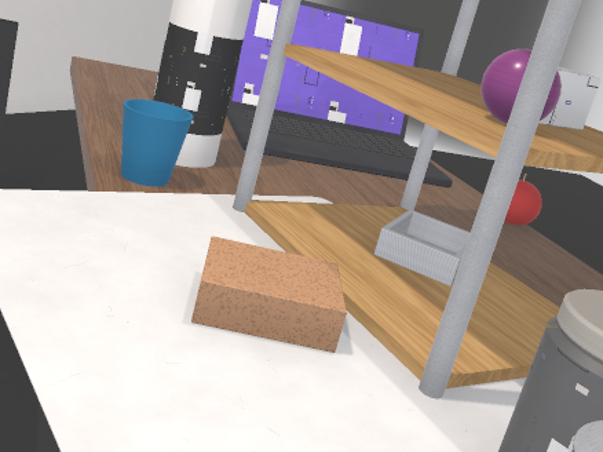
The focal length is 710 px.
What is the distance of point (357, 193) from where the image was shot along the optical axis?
895mm

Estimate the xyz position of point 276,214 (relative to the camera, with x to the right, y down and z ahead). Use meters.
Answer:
(-0.026, -0.012, 0.714)

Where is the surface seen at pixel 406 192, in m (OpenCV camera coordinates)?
(0.125, -0.041, 0.840)

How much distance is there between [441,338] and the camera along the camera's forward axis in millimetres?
478

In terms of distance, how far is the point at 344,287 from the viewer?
1.944 feet

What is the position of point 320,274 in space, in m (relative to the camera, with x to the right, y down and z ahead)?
(0.014, 0.037, 0.545)

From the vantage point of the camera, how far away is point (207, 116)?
805mm

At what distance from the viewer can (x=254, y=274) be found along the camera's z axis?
516 millimetres

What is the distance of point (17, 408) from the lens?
1719 millimetres

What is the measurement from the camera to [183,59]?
77.7 cm

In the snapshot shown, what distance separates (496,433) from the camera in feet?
1.542

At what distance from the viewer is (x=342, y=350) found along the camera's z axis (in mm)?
517
